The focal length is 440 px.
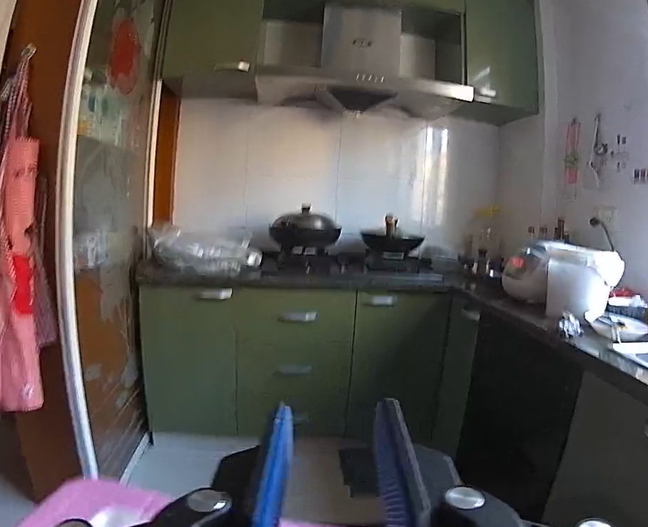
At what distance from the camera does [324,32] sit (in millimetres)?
1844

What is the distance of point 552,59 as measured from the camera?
179.3cm

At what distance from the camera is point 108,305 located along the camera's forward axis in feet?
4.67

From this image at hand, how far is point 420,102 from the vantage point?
1.92m

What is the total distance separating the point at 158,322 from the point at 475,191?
1.76m

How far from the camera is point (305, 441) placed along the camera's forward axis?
1853 millimetres

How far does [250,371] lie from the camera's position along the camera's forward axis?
5.756 feet

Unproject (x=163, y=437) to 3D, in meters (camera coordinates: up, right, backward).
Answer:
(-0.773, -0.733, -1.789)

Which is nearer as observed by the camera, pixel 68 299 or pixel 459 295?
pixel 68 299

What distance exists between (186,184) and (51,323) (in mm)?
1224

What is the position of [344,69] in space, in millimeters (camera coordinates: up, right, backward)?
(884, 90, -1865)

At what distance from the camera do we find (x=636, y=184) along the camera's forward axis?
1.33 metres

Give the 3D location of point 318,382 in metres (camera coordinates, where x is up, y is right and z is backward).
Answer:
(-0.492, -0.023, -1.783)

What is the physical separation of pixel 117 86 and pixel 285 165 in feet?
3.26

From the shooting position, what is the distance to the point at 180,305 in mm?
1688

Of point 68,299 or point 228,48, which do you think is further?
point 228,48

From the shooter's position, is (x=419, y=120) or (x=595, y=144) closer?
(x=595, y=144)

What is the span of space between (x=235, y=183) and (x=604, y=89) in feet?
5.88

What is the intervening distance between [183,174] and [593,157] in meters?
1.94

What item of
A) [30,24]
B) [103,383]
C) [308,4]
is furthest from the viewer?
[308,4]

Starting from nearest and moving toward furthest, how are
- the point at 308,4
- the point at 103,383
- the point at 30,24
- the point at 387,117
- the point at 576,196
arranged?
the point at 30,24
the point at 103,383
the point at 576,196
the point at 308,4
the point at 387,117

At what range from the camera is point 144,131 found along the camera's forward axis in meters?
1.73

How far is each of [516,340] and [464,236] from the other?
1.19m
